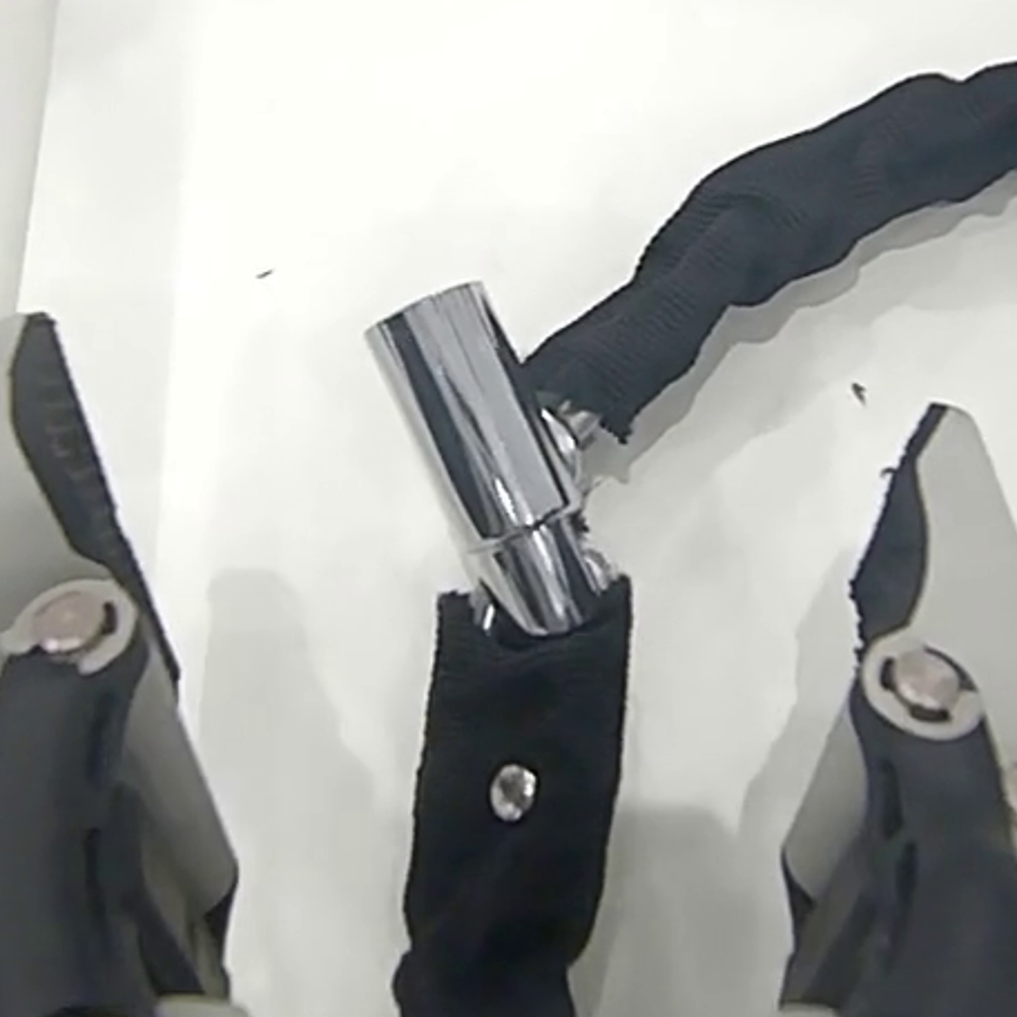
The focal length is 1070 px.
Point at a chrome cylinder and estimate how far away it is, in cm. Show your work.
Position in the image: (505, 469)
Edges: (432, 294), (569, 631)
Apparent span = √((569 − 432)² + (631 − 294)²) = 364 px
Real span ≈ 4.9 cm
Distance from the camera = focal length × real span ÷ apparent span = 1070 × 4.9 ÷ 364 = 14.4 cm
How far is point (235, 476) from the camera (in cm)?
19.1
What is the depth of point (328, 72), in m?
0.232
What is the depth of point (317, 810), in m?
0.162
